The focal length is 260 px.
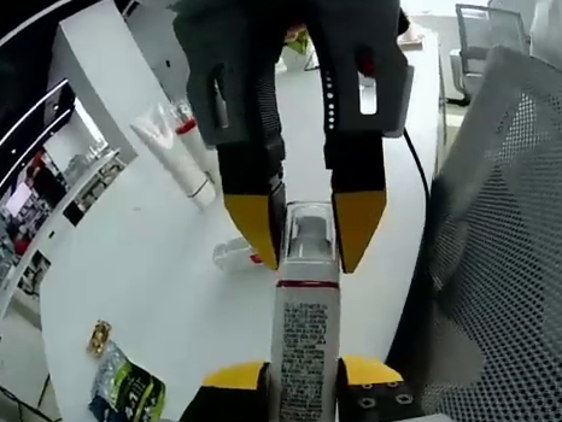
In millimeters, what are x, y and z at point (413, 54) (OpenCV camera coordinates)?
(467, -602, 724)

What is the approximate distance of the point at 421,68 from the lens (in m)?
0.581

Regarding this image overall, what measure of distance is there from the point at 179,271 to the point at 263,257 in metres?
0.227

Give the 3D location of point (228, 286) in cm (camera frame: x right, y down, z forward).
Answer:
(-5.7, 7.9, 26.0)

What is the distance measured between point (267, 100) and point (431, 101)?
0.445 meters

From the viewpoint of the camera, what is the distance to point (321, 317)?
0.097 m

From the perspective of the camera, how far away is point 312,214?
128mm

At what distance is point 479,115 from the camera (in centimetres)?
17.6

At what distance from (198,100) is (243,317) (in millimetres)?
193

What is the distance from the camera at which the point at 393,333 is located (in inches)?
6.31

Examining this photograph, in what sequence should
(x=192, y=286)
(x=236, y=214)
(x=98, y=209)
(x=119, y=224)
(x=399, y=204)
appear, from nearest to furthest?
(x=236, y=214) < (x=399, y=204) < (x=192, y=286) < (x=119, y=224) < (x=98, y=209)

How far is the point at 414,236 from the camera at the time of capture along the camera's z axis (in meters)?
0.215

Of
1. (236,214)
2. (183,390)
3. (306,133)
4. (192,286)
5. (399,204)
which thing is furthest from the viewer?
(306,133)

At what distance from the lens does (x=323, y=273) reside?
108 mm

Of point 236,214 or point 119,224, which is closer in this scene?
point 236,214

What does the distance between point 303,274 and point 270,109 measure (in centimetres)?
7.8

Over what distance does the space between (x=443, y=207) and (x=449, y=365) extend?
0.510ft

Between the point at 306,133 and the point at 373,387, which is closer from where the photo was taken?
the point at 373,387

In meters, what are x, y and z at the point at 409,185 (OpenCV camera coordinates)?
(0.146, -0.033, 0.266)

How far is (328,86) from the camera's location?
0.302 ft

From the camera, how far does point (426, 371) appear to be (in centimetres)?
12.6

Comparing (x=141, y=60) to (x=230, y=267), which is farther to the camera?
(x=141, y=60)

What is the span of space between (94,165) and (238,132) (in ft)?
10.176
